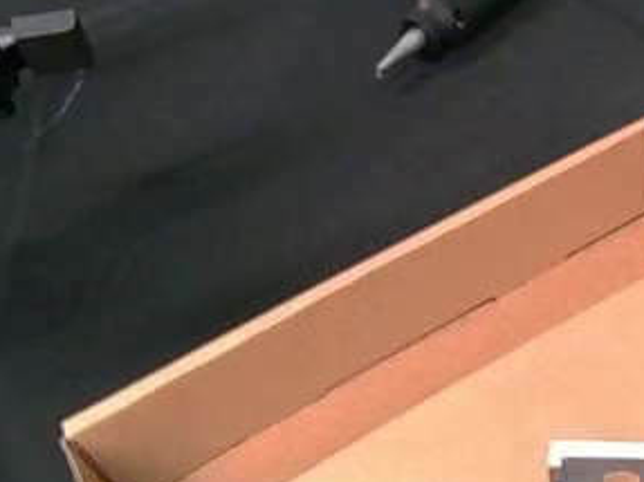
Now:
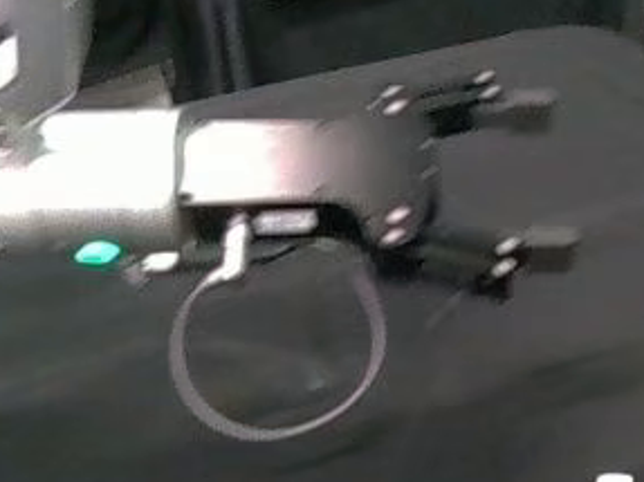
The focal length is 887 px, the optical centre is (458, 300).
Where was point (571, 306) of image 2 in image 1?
[193, 97]
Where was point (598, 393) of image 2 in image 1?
[209, 198]
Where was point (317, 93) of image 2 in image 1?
out of view
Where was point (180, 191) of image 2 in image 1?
out of view
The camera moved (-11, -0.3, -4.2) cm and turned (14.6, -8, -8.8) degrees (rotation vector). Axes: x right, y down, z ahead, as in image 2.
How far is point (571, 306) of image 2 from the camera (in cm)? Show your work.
Same point in image 1: (193, 97)
Lens distortion: small
Without the rotation = (193, 97) rotated by (-14.6, 8, 8.8) degrees = (344, 302)
Shift in x = 344 - 571 = -227 px
Pixels from centre = 344 - 458 = -114 px
Depth = (focal length × move right - pixels from centre × move ahead) / shift = (887 × (-11) - (-114) × (-4.2)) / (-227) = (-9757 - 478.8) / (-227) = -10235.8 / (-227) = 45.1 cm
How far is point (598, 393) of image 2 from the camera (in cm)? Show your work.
Same point in image 1: (209, 198)
Lens distortion: small
Without the rotation = (209, 198) rotated by (-14.6, 8, 8.8) degrees = (339, 398)
Shift in x = 339 - 598 = -259 px
Pixels from centre = 339 - 458 = -119 px
Depth = (focal length × move right - pixels from centre × move ahead) / shift = (887 × (-11) - (-119) × (-4.2)) / (-259) = (-9757 - 499.8) / (-259) = -10256.8 / (-259) = 39.6 cm
